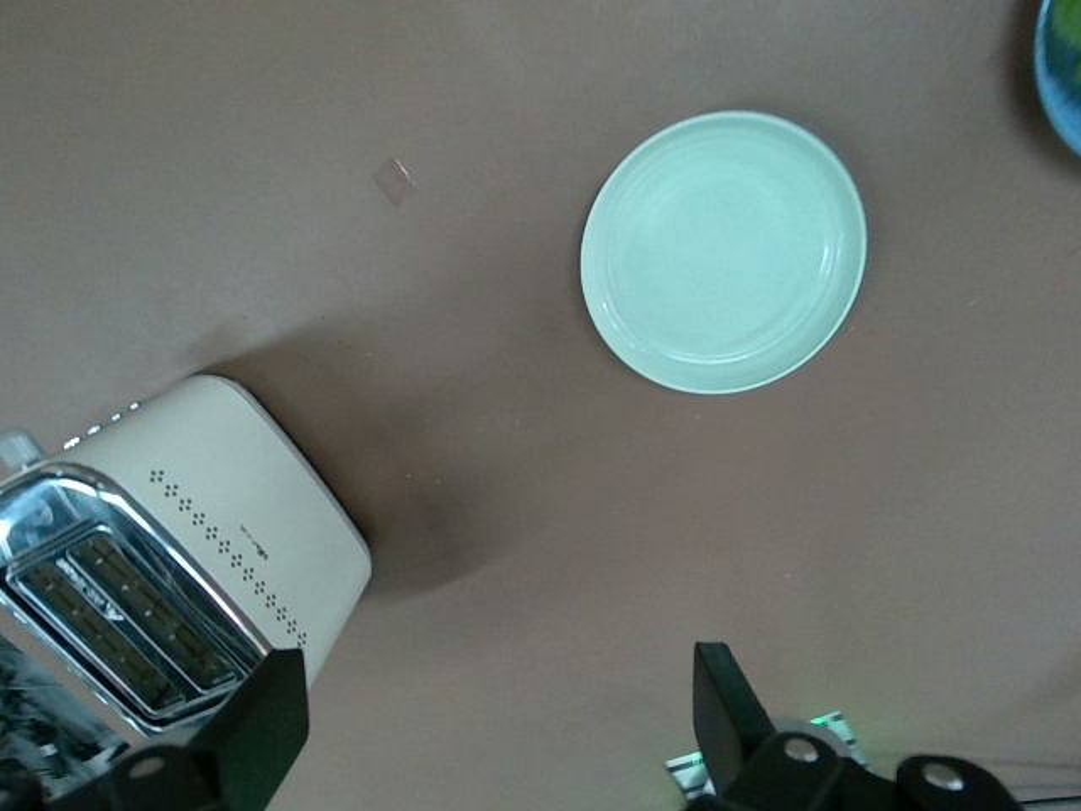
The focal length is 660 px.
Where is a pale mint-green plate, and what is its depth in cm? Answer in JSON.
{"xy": [727, 237], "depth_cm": 47.8}
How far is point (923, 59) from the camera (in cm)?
42.4
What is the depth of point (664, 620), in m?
0.638
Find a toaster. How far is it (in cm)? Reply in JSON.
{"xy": [178, 548], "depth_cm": 43.1}
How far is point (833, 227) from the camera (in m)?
0.461
